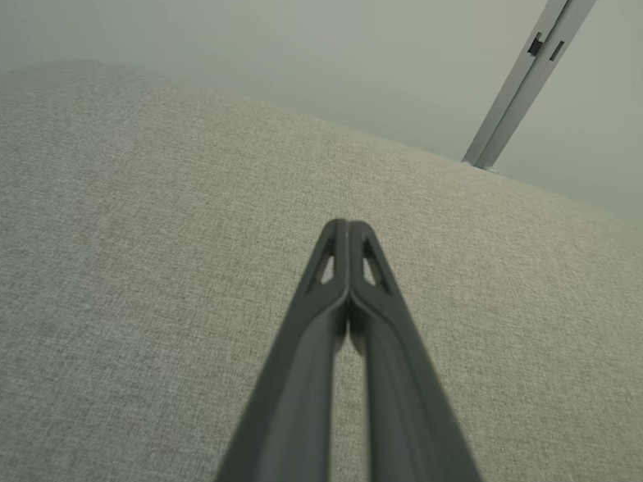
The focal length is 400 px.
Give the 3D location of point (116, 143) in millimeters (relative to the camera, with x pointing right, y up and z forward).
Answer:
(-147, 69, 289)

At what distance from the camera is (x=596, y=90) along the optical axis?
65.8cm

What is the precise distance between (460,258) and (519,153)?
560 millimetres

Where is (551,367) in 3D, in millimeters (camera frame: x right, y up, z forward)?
(138, -77, 242)

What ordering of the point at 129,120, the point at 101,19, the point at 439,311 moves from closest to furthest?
the point at 439,311
the point at 129,120
the point at 101,19

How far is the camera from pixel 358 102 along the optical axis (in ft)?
2.299

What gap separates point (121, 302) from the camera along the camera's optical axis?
20.0 centimetres

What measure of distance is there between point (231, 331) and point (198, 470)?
2.41 inches

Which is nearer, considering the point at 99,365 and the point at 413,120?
the point at 99,365

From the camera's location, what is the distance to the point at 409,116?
71.6cm

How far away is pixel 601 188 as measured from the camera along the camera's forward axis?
0.776 meters

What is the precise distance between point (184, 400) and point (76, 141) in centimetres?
20.5

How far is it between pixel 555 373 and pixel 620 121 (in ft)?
2.182

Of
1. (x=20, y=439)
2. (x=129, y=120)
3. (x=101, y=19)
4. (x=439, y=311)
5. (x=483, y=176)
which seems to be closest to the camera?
(x=20, y=439)

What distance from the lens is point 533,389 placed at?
0.227 meters

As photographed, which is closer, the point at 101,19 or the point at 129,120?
the point at 129,120

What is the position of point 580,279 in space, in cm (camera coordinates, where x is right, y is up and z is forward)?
(20.7, -3.1, 31.8)

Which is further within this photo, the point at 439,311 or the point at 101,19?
the point at 101,19

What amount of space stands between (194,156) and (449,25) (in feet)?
1.671

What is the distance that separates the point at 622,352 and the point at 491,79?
1.754ft

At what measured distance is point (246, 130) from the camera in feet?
1.160

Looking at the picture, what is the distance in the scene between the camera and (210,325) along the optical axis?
204 millimetres

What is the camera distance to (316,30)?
2.053 ft
